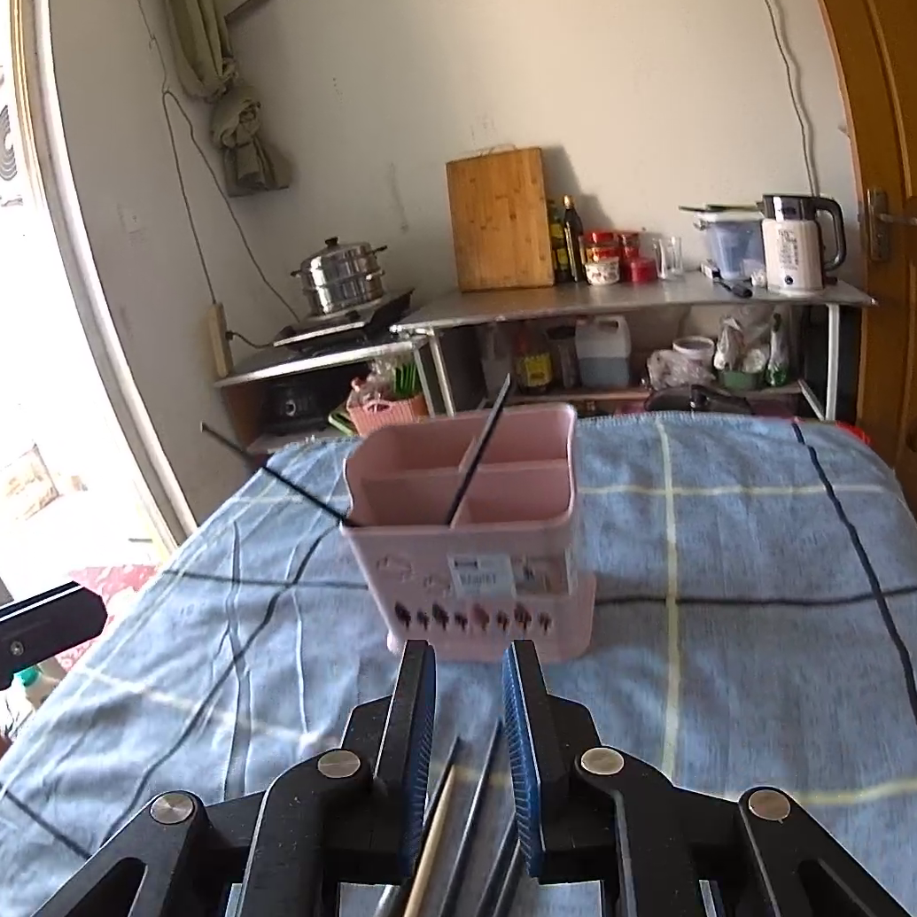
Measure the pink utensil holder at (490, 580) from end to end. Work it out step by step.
True size ≈ 17.1 cm
Opposite edges: (453, 416), (481, 660)
Size in pixels = √((481 − 453)² + (660 − 416)²) = 246 px
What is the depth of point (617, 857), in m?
0.06
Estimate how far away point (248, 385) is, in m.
1.65
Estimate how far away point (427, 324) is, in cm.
130.3
